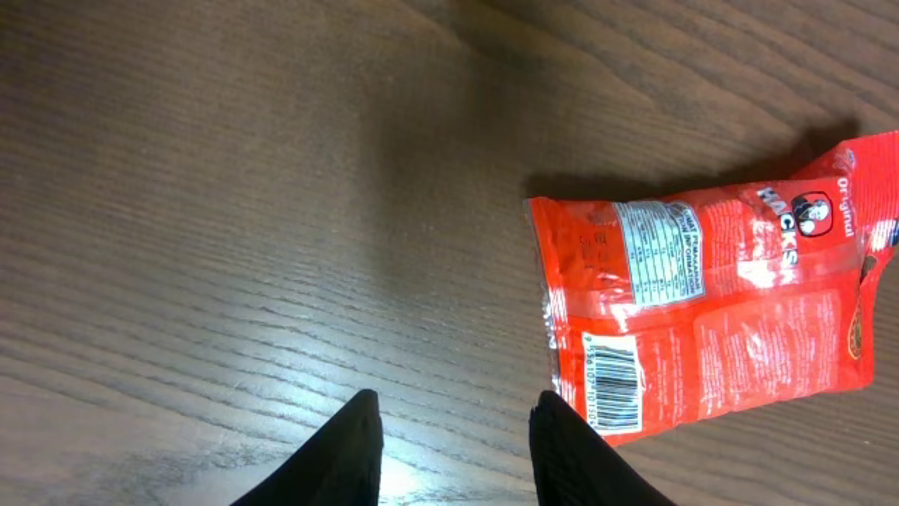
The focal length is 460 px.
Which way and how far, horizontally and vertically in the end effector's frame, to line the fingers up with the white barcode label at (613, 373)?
Move 6.5 cm to the right and 5.1 cm down.
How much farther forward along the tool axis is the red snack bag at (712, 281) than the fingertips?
Looks like 8.6 cm.
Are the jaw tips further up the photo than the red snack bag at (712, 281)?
No.
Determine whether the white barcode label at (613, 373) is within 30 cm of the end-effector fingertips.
Yes.
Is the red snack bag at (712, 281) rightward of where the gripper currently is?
Yes.
